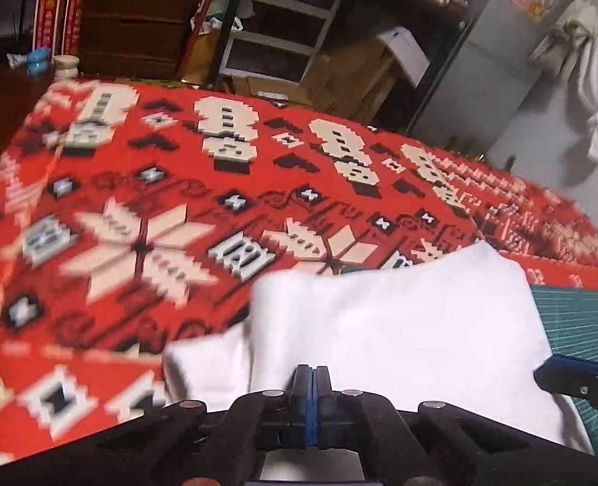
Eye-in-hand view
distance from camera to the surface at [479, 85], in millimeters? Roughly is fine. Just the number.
1537
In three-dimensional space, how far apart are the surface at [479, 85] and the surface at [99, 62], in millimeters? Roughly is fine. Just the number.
1718
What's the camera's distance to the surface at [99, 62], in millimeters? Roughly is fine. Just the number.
1374
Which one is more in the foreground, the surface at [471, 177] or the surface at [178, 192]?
surface at [178, 192]
